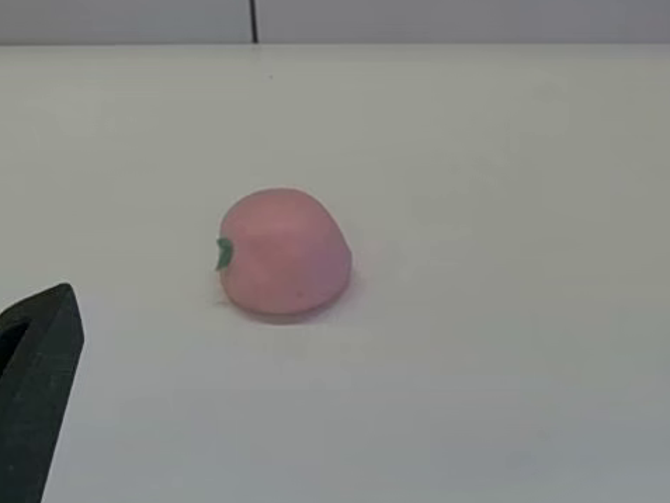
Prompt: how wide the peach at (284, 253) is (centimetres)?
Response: approx. 6.3 cm

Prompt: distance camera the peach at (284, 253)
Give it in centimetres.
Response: approx. 42.7 cm

